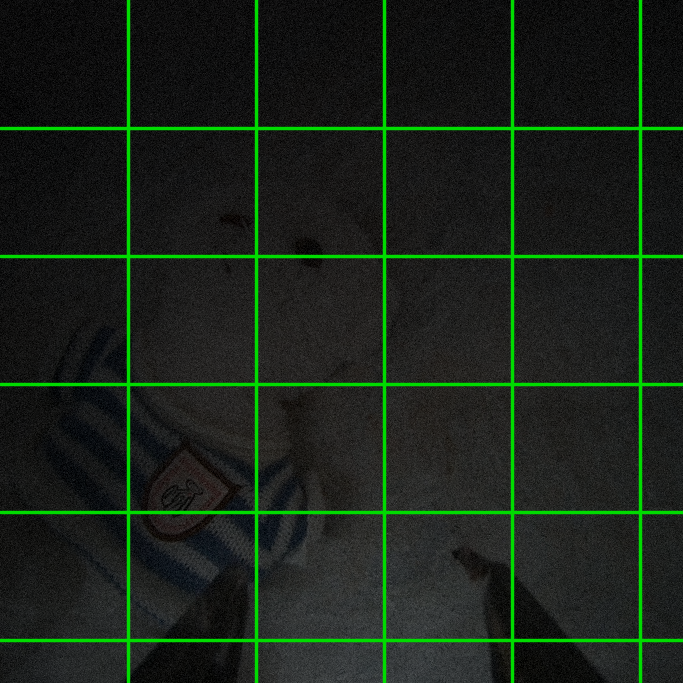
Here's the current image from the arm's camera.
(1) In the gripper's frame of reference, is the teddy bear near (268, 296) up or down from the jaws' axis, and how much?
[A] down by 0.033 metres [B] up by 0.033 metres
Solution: B
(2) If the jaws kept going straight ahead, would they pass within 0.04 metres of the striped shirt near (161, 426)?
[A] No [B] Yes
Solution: A
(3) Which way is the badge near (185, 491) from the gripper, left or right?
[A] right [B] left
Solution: B
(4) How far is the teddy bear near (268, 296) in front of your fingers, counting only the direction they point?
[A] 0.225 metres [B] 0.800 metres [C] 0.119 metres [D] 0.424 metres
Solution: C
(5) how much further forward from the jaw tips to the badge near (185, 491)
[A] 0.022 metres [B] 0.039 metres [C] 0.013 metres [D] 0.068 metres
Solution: D
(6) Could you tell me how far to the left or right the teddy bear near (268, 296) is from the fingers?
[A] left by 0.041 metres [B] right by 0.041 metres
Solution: A
